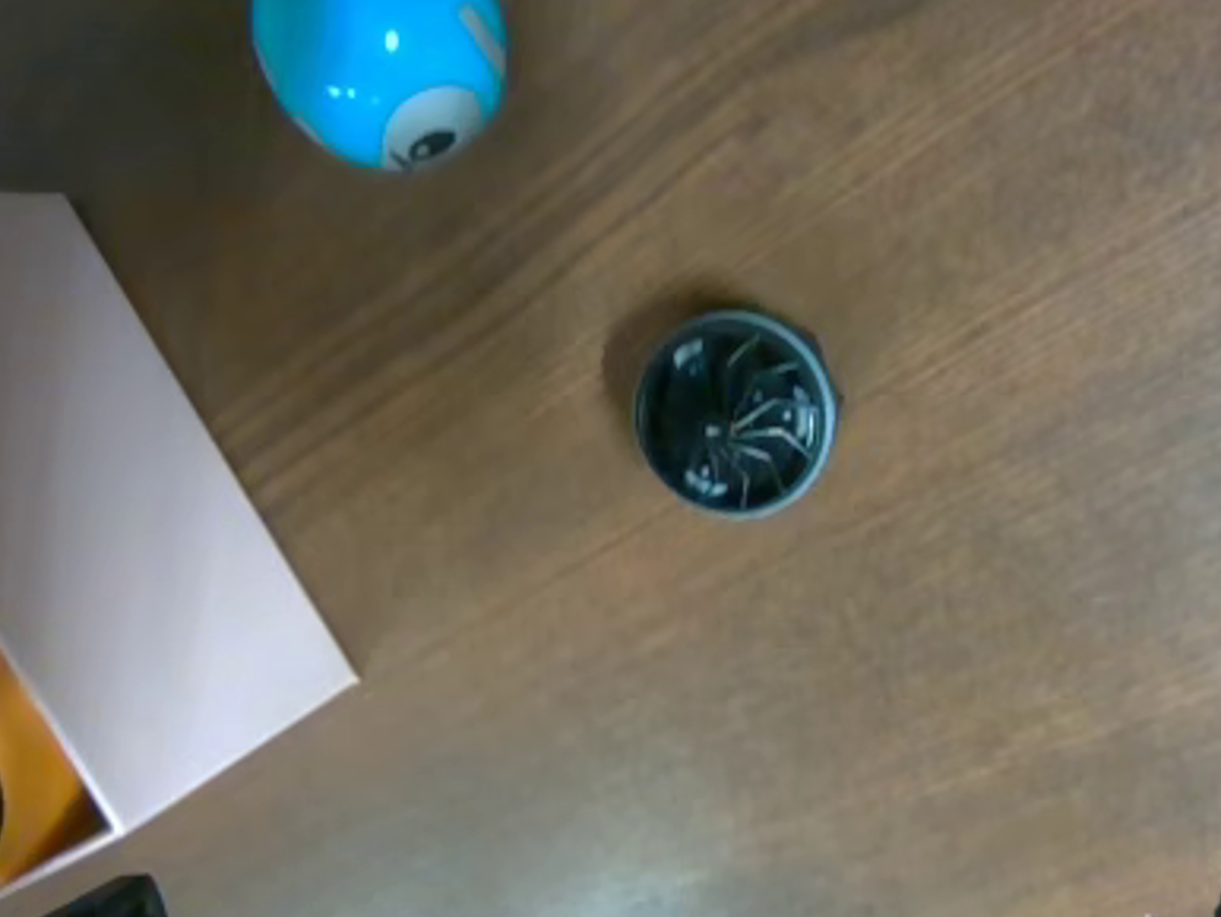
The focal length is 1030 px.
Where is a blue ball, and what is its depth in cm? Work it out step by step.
Location: (384, 58)
Edges: (270, 80), (504, 80)
Size in pixels = 504 - 270 = 234 px
Real size ≈ 5.5 cm
Distance from the camera = focal length * real size / size in pixels = 1030 * 5.5 / 234 = 24.2 cm
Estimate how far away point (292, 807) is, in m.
0.385
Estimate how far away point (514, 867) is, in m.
0.358
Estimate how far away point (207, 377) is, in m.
0.338
